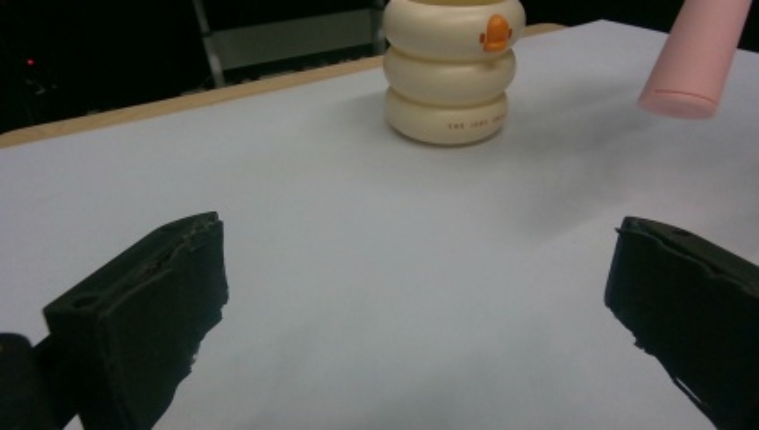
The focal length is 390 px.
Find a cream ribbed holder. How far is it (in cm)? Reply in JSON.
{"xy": [451, 36], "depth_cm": 25.3}
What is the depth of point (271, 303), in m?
0.191
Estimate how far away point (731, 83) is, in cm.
39.4
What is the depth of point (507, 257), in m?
0.212
